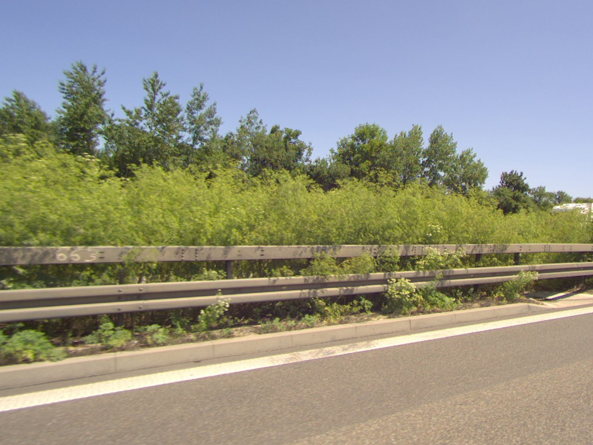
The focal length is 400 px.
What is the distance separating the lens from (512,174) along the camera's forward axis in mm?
52326

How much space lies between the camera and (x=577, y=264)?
31.1 feet

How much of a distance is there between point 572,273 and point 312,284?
8.63 m

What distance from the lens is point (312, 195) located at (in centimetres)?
646

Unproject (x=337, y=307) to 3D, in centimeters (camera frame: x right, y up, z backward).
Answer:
(62, -124, -608)

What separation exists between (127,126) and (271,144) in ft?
36.2

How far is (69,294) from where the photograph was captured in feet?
14.8

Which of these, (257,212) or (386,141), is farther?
(386,141)

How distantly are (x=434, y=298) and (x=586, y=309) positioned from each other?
3.17m

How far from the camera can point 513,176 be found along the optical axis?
51804 millimetres

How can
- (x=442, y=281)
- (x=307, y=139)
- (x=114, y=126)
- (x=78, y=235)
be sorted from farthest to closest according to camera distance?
(x=307, y=139)
(x=114, y=126)
(x=442, y=281)
(x=78, y=235)

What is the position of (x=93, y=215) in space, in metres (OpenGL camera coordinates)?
(-2.33, 0.08, -4.80)

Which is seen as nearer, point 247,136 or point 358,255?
point 358,255

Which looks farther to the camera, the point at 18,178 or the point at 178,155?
the point at 178,155

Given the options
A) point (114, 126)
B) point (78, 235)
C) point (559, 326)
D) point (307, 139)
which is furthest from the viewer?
point (307, 139)

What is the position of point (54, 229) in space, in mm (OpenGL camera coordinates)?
(-2832, -79, -4899)

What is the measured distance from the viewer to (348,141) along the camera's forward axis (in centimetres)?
4304

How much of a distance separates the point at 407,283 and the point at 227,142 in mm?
28178

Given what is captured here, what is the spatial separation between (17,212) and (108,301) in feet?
4.34

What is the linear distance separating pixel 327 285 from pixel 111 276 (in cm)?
291

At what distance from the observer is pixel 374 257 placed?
678 cm

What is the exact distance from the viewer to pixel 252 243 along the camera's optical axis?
5696 mm

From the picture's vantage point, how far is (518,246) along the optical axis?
338 inches
